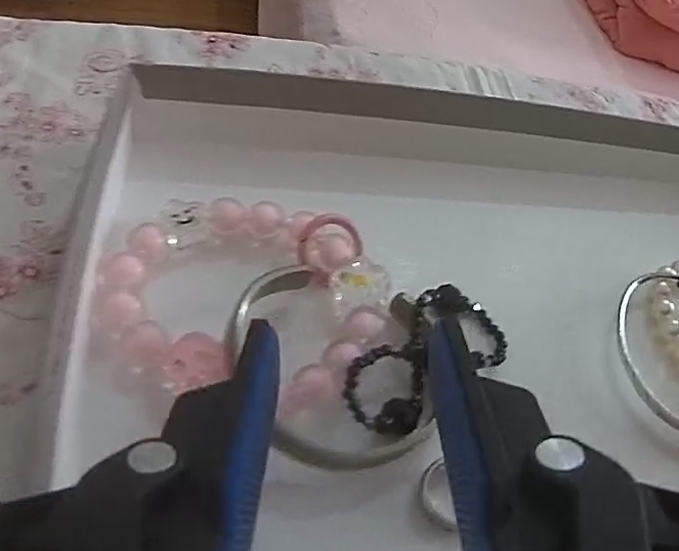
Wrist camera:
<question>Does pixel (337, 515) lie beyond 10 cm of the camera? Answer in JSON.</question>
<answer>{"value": true}</answer>
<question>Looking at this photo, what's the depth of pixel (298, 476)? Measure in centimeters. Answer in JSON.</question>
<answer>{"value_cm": 16.3}</answer>
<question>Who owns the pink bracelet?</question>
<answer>The photo can't show who owns the pink bracelet.</answer>
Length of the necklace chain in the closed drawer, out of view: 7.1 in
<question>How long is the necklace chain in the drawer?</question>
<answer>7.1 in</answer>
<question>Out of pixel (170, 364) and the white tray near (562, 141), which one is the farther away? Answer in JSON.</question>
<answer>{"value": "white tray near (562, 141)"}</answer>
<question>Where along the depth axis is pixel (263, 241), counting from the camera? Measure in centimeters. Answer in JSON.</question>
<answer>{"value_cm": 20.0}</answer>
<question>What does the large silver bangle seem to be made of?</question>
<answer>Shiny metal</answer>
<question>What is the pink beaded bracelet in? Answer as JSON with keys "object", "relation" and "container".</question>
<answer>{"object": "pink beaded bracelet", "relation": "in", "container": "white tray"}</answer>
